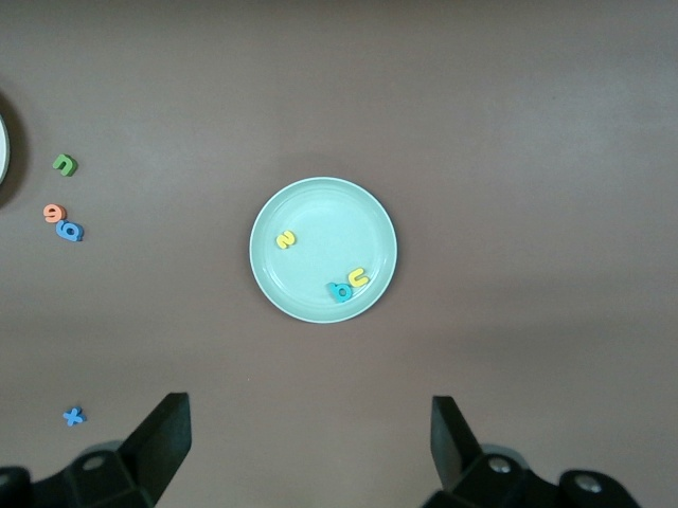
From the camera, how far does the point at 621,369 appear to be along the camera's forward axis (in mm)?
597

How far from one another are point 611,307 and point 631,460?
244mm

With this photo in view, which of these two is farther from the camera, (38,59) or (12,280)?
(12,280)

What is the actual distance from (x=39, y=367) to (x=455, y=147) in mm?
688

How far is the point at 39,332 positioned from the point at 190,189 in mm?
316

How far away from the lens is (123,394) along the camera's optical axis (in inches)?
24.18

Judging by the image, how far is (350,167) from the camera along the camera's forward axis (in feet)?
1.853

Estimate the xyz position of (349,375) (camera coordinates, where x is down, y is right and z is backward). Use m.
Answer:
(0.176, 0.011, -0.604)

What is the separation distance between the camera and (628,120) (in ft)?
1.809

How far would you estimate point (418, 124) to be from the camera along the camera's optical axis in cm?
55.6

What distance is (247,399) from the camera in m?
0.612

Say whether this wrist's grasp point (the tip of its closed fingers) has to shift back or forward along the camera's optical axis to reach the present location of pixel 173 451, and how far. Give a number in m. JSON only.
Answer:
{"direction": "back", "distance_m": 0.030}

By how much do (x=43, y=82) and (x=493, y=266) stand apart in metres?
0.672

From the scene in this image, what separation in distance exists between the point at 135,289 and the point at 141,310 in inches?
1.28

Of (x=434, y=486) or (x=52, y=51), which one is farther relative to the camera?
(x=434, y=486)

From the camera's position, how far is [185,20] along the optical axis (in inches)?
21.39

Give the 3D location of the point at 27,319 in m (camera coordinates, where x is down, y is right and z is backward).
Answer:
(0.094, -0.465, -0.600)

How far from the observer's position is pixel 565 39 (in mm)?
539

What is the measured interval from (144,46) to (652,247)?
2.477ft

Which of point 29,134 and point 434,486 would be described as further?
point 434,486

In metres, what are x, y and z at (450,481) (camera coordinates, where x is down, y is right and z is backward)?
(0.067, 0.032, -0.121)

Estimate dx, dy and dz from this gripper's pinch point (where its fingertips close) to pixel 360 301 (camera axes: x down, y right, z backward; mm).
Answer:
(4, 37, -409)

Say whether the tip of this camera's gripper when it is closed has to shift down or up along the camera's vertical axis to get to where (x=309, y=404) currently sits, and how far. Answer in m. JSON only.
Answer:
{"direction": "down", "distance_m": 0.163}

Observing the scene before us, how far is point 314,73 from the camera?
54.9 centimetres

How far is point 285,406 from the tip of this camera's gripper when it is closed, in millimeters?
484
